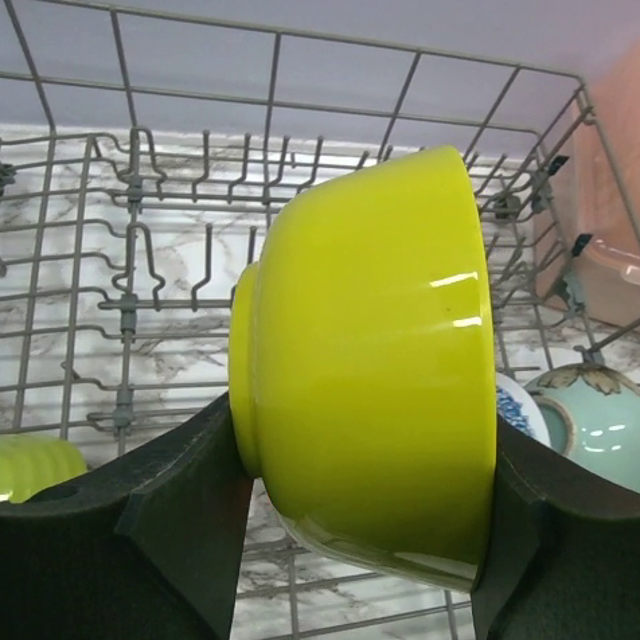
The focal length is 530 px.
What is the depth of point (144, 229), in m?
0.46
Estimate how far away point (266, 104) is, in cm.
44.7
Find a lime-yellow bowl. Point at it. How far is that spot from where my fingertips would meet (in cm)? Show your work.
Where the fingertips would meet: pixel (355, 396), depth ≈ 14.9 cm
Lime-yellow bowl: pixel (369, 362), depth ≈ 9.2 cm
Forward = object depth − fingertip depth = 9.2 − 14.9 = -5.7 cm
Right of the fingertips ≈ 0.5 cm
Down from the fingertips ≈ -1.3 cm
Straight-line distance = √(forward² + right² + down²) = √((-5.7)² + 0.5² + (-1.3)²) = 5.9 cm
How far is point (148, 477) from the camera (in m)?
0.08
